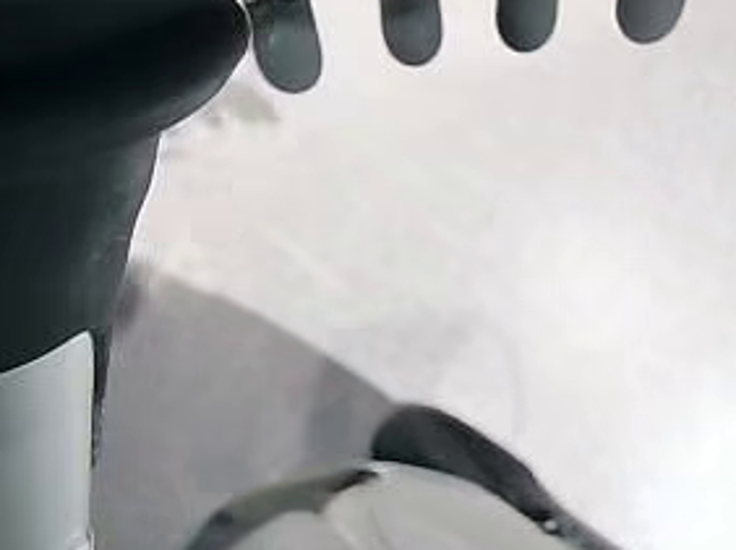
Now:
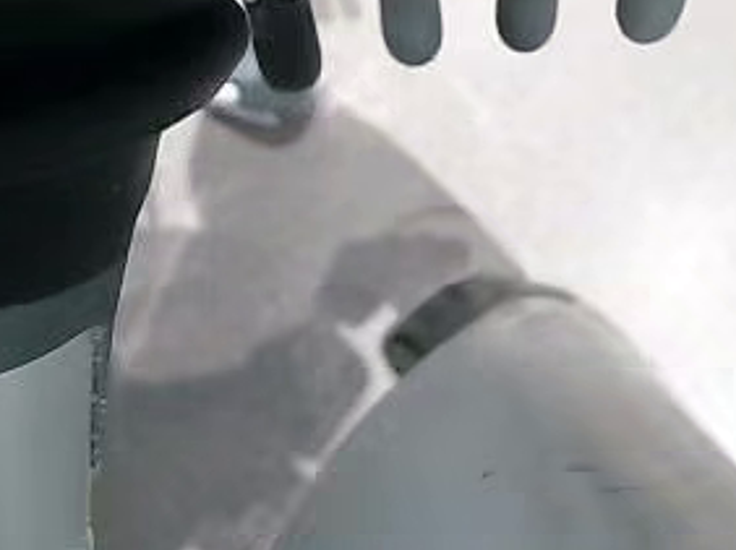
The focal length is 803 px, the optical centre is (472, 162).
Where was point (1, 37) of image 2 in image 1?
on the gripper
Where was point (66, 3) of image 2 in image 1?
on the gripper
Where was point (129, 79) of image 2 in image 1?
on the gripper
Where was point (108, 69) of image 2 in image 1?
on the gripper
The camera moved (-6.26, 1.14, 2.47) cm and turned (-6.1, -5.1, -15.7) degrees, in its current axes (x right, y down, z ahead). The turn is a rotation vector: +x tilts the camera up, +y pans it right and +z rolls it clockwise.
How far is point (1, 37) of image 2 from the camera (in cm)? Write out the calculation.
In image 1: it moves with the camera, so can't triangulate
Depth ~ 4.5 cm
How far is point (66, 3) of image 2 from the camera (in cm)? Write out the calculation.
In image 1: it moves with the camera, so can't triangulate
Depth ~ 4.7 cm
